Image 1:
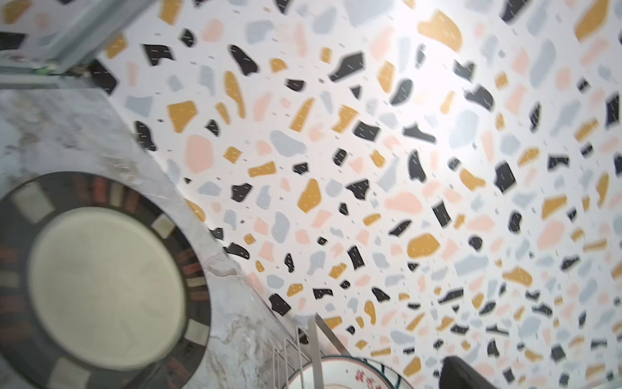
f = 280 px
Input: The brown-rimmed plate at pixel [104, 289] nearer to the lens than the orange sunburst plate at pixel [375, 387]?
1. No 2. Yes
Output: 2
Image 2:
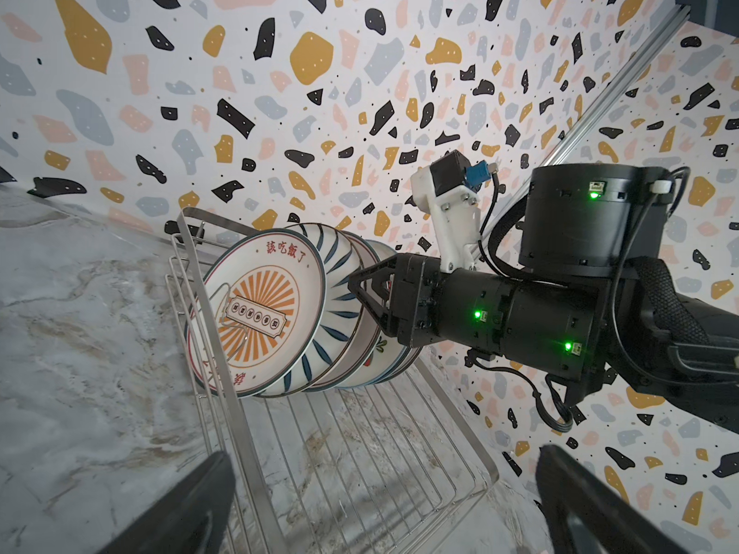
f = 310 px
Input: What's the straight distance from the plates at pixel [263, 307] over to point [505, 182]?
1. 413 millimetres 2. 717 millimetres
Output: 2
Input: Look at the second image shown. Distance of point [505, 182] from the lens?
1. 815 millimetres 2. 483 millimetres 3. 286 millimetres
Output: 1
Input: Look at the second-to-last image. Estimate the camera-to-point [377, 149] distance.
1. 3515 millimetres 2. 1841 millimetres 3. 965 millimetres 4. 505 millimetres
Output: 4
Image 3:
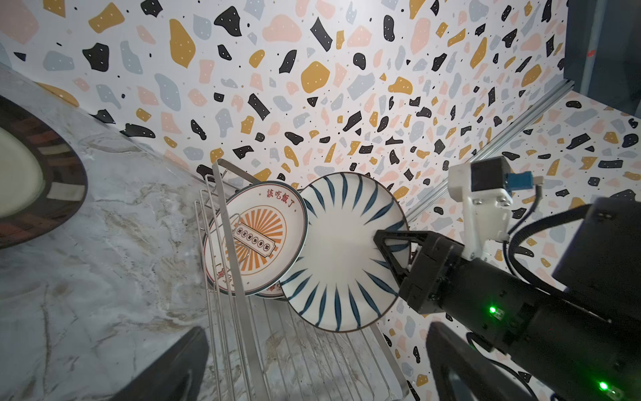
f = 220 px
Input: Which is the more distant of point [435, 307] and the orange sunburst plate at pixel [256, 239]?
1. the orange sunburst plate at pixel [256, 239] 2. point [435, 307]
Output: 1
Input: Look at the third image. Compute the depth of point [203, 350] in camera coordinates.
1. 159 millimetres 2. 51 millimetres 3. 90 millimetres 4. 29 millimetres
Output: 3
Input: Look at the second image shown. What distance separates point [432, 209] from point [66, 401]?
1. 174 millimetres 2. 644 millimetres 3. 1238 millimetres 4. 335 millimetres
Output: 4
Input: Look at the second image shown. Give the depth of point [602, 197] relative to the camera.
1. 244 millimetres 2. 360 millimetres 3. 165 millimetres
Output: 3
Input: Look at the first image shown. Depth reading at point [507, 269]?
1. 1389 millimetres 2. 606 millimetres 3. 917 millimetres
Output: 2
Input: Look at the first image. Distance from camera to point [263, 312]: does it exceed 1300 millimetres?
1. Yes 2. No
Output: 2
